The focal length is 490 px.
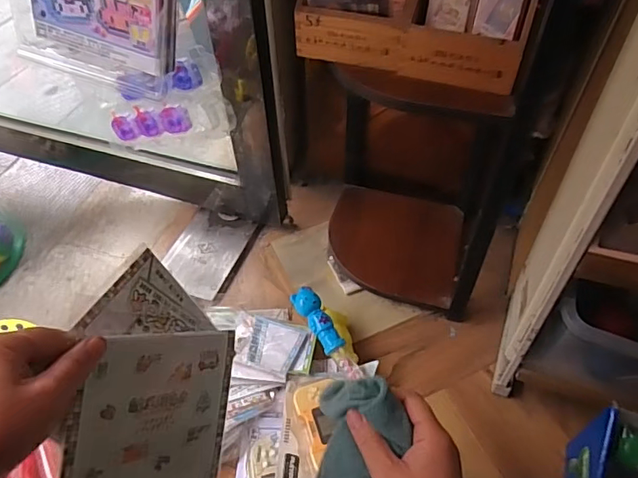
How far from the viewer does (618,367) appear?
587mm

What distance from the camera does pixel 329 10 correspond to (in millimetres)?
558

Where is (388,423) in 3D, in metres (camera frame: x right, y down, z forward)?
(0.055, 0.146, 0.387)

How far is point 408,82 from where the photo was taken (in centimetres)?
57.9

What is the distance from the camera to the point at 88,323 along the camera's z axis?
35.7 centimetres

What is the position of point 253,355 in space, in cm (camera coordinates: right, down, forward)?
(-9.9, 17.7, 74.4)

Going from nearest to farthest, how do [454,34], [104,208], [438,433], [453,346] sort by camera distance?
1. [438,433]
2. [454,34]
3. [453,346]
4. [104,208]

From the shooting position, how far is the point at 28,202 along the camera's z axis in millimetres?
1120

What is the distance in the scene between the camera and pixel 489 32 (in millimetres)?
540

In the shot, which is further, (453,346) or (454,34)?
(453,346)

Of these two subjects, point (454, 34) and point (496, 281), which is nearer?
point (454, 34)

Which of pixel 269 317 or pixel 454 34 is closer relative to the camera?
pixel 454 34

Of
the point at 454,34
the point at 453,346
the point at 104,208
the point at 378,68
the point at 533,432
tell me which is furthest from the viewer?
the point at 104,208

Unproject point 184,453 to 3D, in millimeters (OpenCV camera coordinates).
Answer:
(-111, 177, 406)

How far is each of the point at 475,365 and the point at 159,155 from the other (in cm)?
64.8

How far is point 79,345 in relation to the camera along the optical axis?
0.33 meters

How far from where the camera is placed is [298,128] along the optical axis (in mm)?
970

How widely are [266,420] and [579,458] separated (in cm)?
41.9

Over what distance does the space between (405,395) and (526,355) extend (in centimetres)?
32.1

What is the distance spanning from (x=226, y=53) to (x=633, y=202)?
29.17 inches

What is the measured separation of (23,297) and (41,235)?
0.18 metres

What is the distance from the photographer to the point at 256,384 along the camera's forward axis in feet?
2.40

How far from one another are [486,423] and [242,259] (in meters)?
0.49
